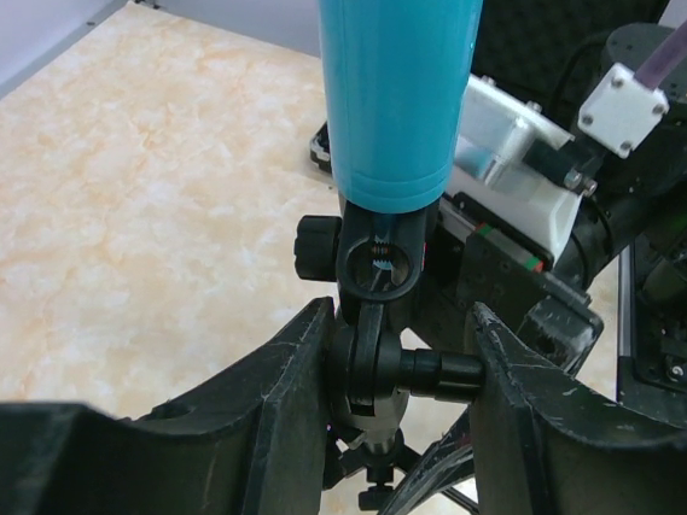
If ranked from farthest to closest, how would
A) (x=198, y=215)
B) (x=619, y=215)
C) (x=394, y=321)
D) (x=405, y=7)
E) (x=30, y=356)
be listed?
(x=198, y=215) > (x=30, y=356) > (x=619, y=215) > (x=394, y=321) > (x=405, y=7)

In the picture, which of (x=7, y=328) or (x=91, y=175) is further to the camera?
(x=91, y=175)

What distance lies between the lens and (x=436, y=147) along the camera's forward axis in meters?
0.119

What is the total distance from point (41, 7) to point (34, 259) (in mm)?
371

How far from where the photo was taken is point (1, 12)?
623 millimetres

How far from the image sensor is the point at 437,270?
0.752 feet

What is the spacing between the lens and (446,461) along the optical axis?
20.6cm

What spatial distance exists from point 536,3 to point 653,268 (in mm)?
329

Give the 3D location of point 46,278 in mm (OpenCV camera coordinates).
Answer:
(-258, 18, 483)

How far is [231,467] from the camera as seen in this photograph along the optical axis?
0.060 metres

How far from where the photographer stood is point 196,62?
26.99 inches

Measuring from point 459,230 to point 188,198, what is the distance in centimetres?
39.8

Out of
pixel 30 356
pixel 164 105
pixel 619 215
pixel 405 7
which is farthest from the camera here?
pixel 164 105

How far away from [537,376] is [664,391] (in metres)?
0.454

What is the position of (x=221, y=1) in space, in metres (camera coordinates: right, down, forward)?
(-0.179, -0.379, 0.784)

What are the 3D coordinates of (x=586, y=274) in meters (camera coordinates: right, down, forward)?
(0.114, 0.008, 0.234)

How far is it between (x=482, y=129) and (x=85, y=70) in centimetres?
63.7

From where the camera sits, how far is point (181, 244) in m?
0.513

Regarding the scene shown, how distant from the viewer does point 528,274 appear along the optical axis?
0.184 meters

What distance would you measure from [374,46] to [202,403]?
0.227ft

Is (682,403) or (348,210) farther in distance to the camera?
(682,403)

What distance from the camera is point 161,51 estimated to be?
693mm

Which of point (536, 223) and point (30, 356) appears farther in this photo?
point (30, 356)
